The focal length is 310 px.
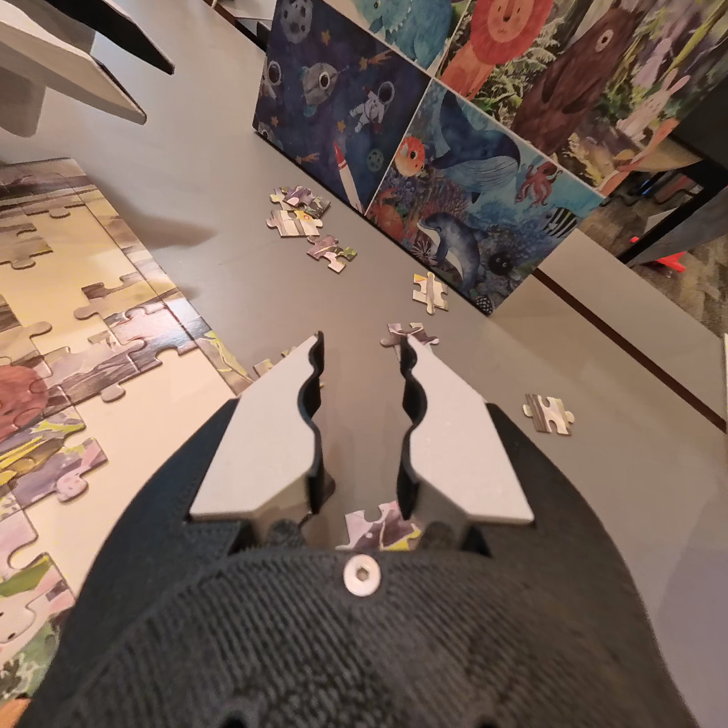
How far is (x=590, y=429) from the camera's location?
0.250 metres

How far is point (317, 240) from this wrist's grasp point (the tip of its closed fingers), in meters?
0.146

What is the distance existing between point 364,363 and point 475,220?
15.3cm

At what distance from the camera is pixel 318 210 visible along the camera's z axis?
0.912 ft

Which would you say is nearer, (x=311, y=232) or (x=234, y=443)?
(x=234, y=443)

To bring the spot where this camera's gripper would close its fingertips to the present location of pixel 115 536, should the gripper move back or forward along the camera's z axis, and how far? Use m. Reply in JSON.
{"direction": "back", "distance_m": 0.094}

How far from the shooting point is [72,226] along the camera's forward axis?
19.9cm

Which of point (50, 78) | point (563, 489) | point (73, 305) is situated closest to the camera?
point (563, 489)

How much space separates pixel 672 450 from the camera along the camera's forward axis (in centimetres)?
26.7

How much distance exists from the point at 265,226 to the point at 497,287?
0.202 meters

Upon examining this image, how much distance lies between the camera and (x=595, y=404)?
0.268 m

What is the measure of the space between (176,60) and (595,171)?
43.0cm

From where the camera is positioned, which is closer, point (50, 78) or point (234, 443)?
point (234, 443)

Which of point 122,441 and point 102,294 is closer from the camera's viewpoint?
point 122,441

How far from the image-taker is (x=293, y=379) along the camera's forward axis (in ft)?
0.333

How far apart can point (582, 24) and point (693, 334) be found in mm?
382

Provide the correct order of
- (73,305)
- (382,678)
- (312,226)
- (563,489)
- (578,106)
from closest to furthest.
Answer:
1. (382,678)
2. (563,489)
3. (73,305)
4. (578,106)
5. (312,226)

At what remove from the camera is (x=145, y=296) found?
0.622 feet

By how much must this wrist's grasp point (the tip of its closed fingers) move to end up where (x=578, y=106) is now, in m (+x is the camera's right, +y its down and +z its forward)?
(0.138, -0.151, 0.044)

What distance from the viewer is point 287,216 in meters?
0.264

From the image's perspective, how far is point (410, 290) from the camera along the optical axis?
0.267 m

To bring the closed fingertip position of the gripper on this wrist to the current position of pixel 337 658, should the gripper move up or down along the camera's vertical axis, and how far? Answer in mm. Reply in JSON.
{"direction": "down", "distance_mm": 54}

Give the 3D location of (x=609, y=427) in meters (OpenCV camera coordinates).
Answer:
(0.207, 0.054, 0.258)

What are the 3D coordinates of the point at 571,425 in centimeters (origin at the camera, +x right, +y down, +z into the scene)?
(16.7, 5.0, 24.6)

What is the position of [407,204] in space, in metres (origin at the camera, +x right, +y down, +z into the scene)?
(0.038, -0.142, 0.272)

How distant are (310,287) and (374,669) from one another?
0.222m

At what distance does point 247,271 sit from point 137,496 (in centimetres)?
18.9
